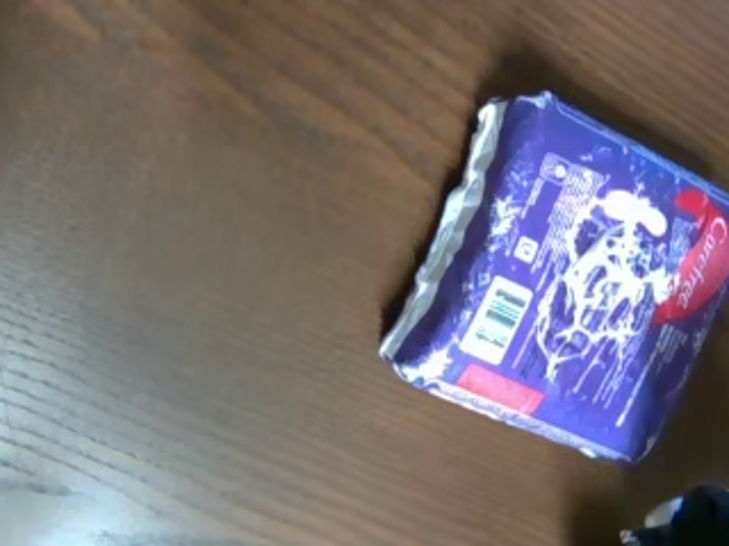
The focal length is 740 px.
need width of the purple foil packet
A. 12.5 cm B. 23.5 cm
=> A
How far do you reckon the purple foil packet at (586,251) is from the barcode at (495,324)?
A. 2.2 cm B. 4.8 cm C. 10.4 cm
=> B
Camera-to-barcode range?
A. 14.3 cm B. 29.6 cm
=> B
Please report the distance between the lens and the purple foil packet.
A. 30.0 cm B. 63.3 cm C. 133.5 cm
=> A
